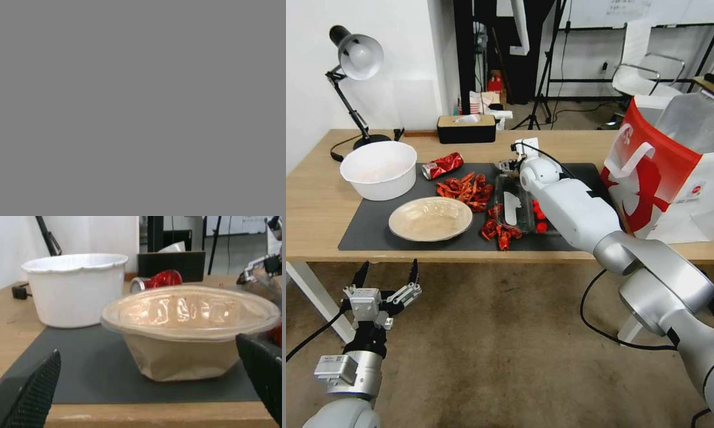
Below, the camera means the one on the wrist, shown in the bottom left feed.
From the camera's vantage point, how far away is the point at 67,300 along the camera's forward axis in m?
0.388

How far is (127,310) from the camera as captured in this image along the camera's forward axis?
29.6cm

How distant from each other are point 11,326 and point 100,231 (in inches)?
17.17

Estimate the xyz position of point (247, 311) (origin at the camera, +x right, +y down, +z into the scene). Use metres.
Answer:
(0.138, -0.010, 0.285)

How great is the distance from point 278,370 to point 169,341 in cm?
13.4

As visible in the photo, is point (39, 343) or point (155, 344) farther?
point (39, 343)

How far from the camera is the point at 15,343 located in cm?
37.0

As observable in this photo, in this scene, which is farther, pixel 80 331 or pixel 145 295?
pixel 80 331

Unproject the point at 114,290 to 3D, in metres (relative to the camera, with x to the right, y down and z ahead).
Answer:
(-0.053, -0.049, 0.433)

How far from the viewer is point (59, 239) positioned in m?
0.796

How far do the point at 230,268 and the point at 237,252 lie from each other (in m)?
0.174

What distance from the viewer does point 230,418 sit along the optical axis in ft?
0.721

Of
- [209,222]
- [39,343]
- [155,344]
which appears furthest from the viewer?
[209,222]

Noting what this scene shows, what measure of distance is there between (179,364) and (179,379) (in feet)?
0.083

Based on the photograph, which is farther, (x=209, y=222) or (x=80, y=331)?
(x=209, y=222)

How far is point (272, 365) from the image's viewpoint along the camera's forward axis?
91 millimetres

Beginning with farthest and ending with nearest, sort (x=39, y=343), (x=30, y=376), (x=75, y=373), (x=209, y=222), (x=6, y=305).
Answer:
(x=209, y=222)
(x=6, y=305)
(x=39, y=343)
(x=75, y=373)
(x=30, y=376)

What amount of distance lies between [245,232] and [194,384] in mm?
2696

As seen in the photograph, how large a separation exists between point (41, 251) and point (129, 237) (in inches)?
13.58

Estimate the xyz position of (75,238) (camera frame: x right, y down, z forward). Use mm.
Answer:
(-249, -237, 795)

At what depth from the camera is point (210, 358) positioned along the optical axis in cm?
24.0

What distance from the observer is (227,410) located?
0.229 m

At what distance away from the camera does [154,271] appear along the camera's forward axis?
0.723m
